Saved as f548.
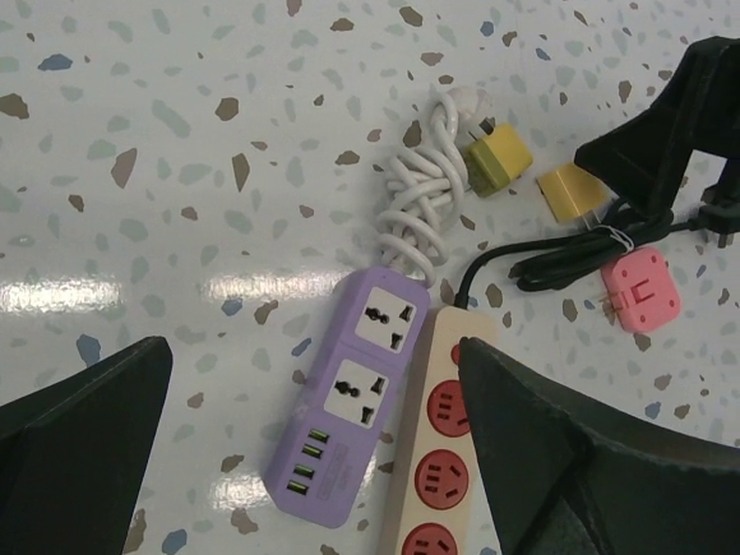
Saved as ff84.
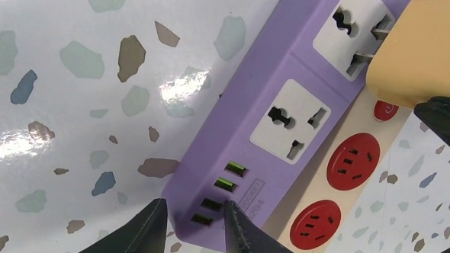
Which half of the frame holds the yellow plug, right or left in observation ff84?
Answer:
Right
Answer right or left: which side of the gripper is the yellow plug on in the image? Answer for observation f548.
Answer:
Right
